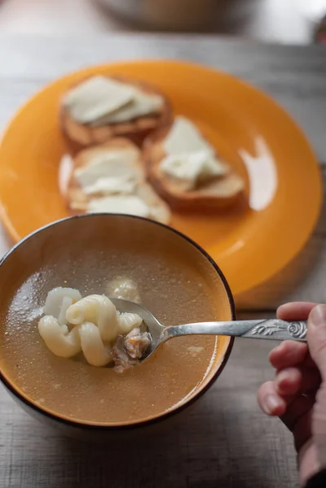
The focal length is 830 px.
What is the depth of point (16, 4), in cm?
94.7
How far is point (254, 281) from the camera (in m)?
0.606
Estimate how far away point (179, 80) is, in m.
0.758
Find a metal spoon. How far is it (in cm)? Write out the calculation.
Pixel: (216, 327)
Opposite edges: (116, 307), (306, 333)
Size in pixels = √((306 − 116)² + (333 − 307)²) = 192 px
Actual size ≈ 10.9 cm
Distance from the camera = focal length × actual size ÷ size in pixels = 830 × 10.9 ÷ 192 = 47.1 cm
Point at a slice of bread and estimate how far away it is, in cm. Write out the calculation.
Pixel: (119, 129)
Opposite edges: (66, 136), (170, 108)
Size in pixels = √((170 − 66)² + (136 − 108)²) = 108 px
Actual size ≈ 9.4 cm
Distance from the camera = focal length × actual size ÷ size in pixels = 830 × 9.4 ÷ 108 = 72.2 cm
